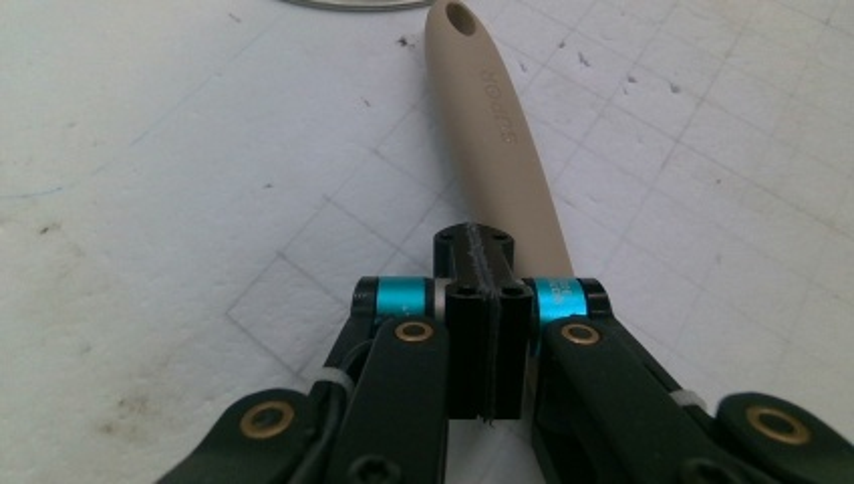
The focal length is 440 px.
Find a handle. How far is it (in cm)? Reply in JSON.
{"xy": [482, 115], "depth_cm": 9.9}
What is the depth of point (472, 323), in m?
0.07
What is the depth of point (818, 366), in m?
0.11
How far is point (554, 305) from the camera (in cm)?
7.5
